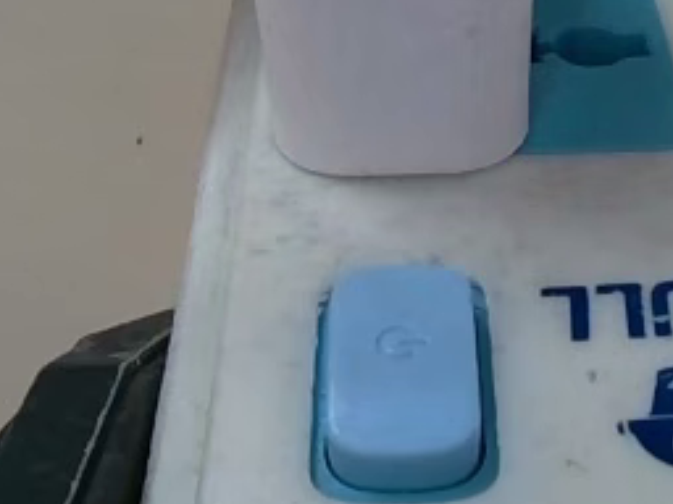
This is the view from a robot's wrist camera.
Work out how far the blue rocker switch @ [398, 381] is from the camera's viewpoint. 2.8 in
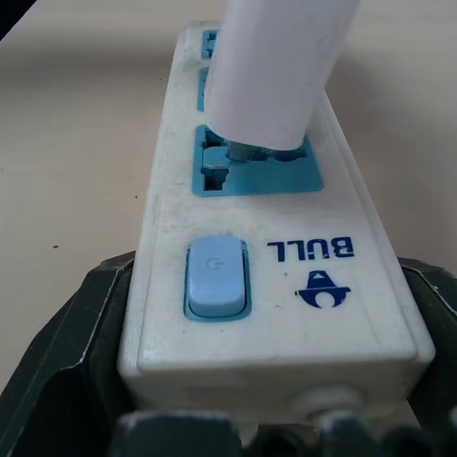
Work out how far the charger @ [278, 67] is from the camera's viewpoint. 2.7 in
